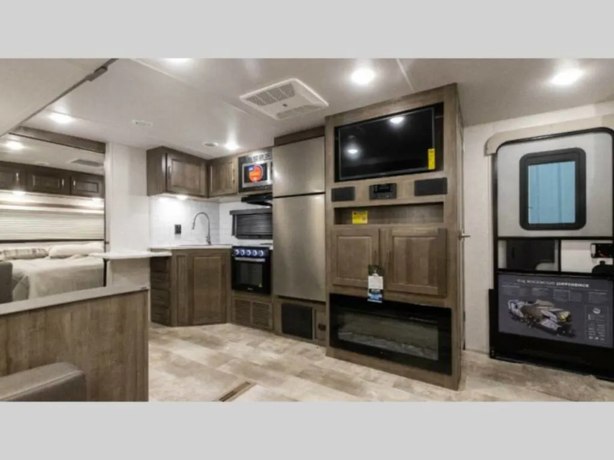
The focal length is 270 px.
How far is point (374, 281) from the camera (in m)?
2.20
